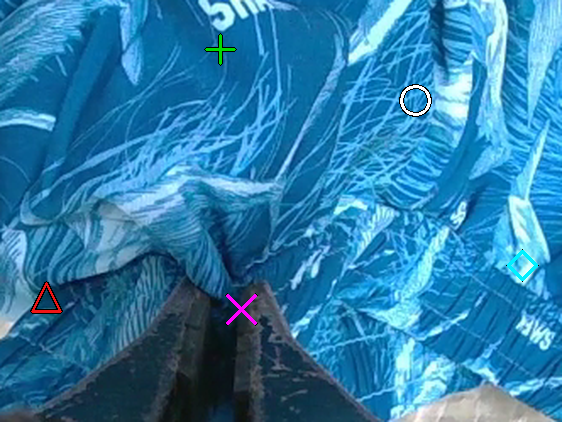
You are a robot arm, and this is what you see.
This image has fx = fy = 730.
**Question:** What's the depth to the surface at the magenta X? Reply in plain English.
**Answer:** Seen from the camera, the surface at the magenta X lies at a depth of 12.5 cm.

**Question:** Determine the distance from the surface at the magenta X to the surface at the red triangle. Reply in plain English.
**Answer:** The surface at the magenta X and the surface at the red triangle are 6.7 cm apart.

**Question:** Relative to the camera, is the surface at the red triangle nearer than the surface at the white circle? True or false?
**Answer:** True

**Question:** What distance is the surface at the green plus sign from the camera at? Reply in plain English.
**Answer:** The picture puts the surface at the green plus sign at a depth of 16.4 cm.

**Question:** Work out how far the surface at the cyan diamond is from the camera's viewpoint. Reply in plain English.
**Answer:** From the viewpoint of this photo, the surface at the cyan diamond is 27.9 cm away.

